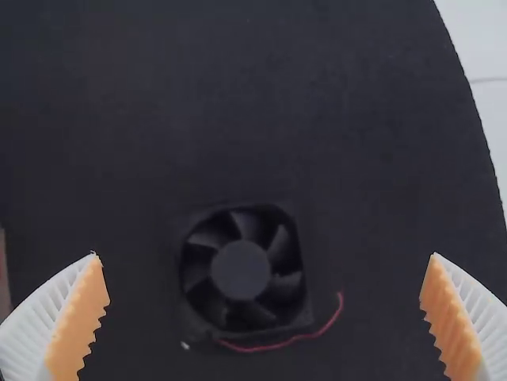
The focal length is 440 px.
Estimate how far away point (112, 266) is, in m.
0.346
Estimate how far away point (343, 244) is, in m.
0.332
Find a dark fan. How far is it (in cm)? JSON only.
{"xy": [242, 277], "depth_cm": 30.6}
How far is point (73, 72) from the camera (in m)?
0.387
